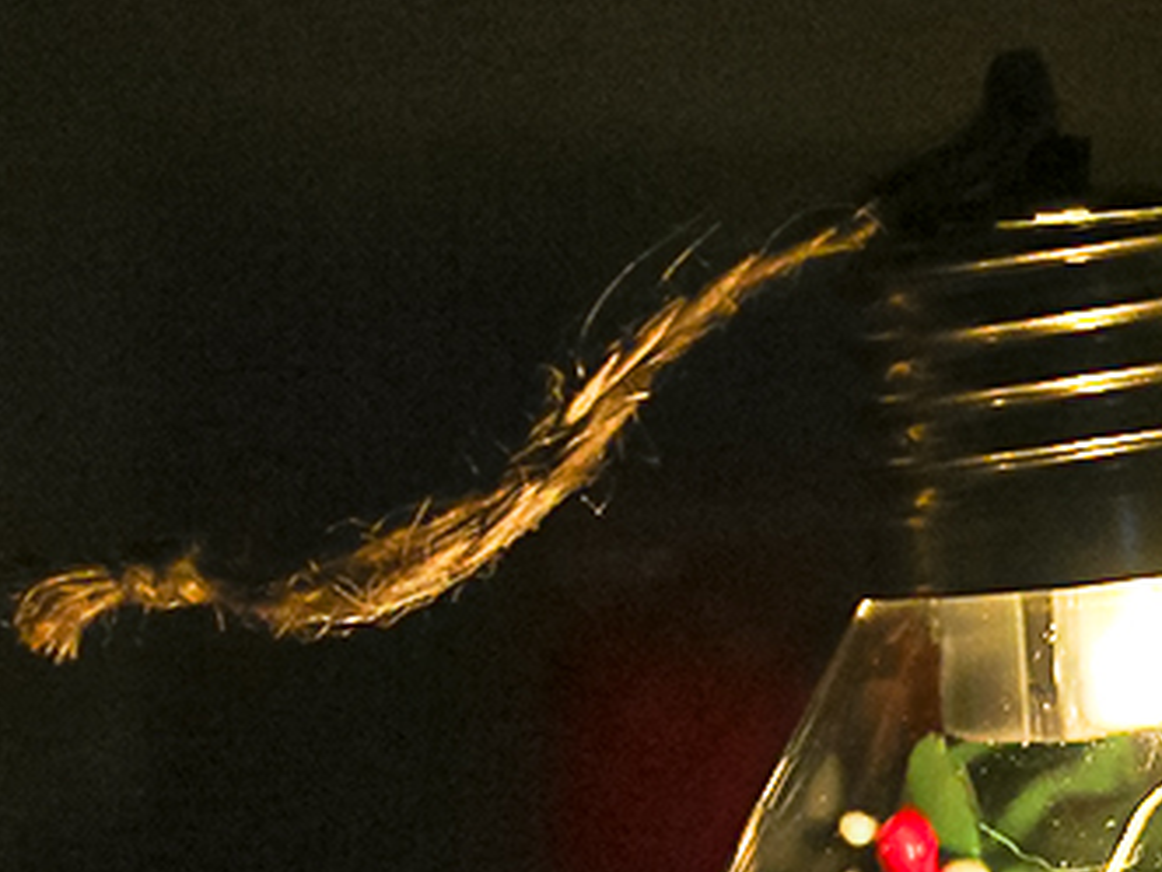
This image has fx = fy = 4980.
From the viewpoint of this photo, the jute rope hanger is 385 mm away.
